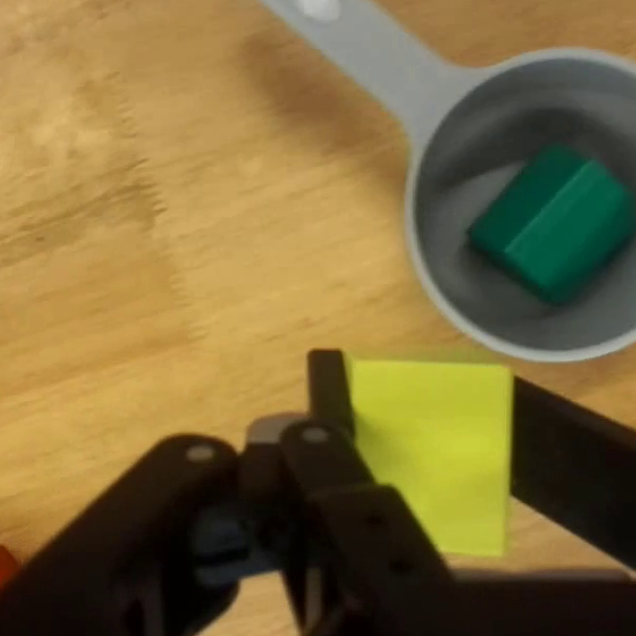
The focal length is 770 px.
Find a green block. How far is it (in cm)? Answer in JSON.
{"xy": [554, 225], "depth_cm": 23.8}
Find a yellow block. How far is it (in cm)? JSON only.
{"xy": [433, 452], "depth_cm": 15.0}
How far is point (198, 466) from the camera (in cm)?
11.6
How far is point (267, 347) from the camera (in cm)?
28.4
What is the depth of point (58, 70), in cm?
28.0
